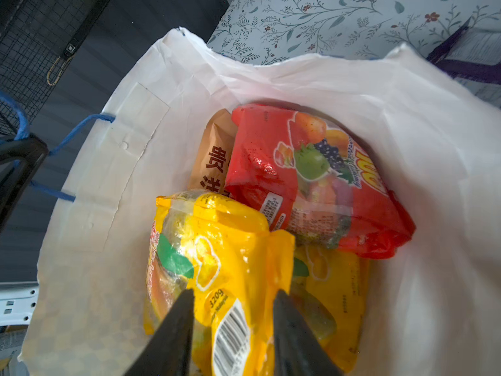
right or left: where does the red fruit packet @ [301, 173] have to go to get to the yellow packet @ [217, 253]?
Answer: left
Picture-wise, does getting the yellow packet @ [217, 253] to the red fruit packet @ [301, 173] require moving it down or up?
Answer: up
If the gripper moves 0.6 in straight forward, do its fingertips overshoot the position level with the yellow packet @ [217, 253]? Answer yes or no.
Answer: no
